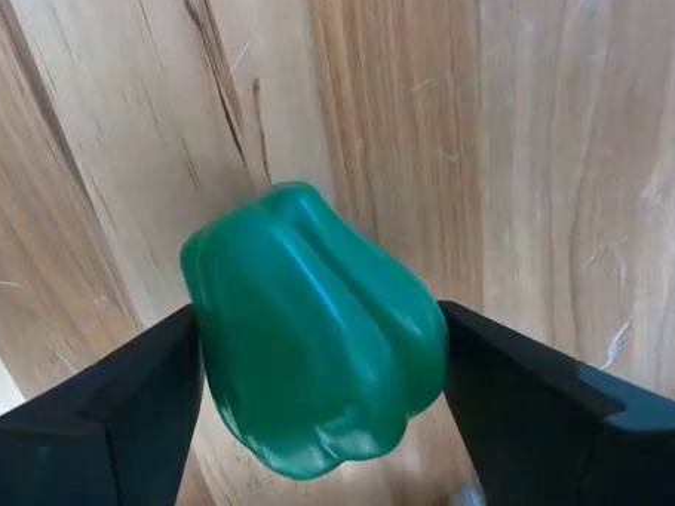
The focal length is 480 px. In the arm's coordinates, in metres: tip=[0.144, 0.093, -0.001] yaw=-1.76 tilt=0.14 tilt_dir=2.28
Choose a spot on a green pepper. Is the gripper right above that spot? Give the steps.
Green pepper: at (322, 325)
Going straight down, the gripper lands at: (328, 322)
Offset right in the image ≈ -0.002 m
Offset up in the image ≈ 0.015 m
Image right, in the arm's axes = (cos(yaw), sin(yaw)) = (cos(-1.76), sin(-1.76)) = (-0.188, -0.982)
Image up, in the arm's axes = (-sin(yaw), cos(yaw)) = (0.982, -0.188)
Move = offset right × image right + offset up × image up = -0.002 × (-0.188, -0.982) + 0.015 × (0.982, -0.188) = (0.015, -0.001) m
Target = tip + move = (0.144, 0.093) + (0.015, -0.001) = (0.159, 0.092) m
Distance to move = √(0.015² + (-0.001)²) = 0.015 m
Lined up (within 0.02 m)? 0.015 < 0.02, so yes
